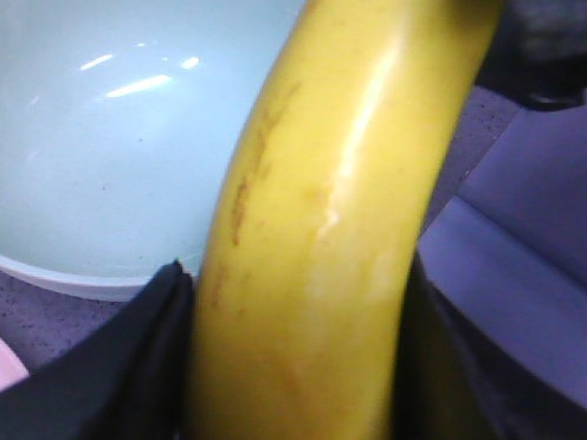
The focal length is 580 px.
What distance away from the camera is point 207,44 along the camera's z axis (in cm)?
33.3

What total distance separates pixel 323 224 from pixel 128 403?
39mm

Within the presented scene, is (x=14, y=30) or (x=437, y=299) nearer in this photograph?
(x=437, y=299)

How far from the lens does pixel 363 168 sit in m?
0.10

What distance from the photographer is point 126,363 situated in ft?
0.27

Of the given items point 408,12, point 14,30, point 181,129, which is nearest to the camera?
point 408,12

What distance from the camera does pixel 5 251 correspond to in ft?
0.81

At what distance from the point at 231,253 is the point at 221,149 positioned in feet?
0.78

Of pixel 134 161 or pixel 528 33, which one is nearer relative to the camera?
pixel 528 33

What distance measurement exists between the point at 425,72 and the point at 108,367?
0.229 ft

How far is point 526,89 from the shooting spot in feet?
0.56

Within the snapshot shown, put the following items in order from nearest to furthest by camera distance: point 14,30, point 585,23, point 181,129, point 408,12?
point 585,23 → point 408,12 → point 14,30 → point 181,129

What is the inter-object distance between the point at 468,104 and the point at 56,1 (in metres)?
0.27

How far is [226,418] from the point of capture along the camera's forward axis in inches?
3.92

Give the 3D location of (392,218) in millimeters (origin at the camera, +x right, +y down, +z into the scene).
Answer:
(17, 0, 100)

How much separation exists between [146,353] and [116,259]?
0.21 metres

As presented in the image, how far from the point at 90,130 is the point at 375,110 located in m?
0.26

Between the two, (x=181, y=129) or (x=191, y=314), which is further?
(x=181, y=129)

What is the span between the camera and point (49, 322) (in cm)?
28.4

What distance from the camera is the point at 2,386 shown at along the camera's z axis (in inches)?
9.79

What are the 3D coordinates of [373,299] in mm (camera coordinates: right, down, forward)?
(13, 13, 99)

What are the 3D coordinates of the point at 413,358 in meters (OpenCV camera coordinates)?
(0.021, 0.024, 0.103)

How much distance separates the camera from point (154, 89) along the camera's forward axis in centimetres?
34.1
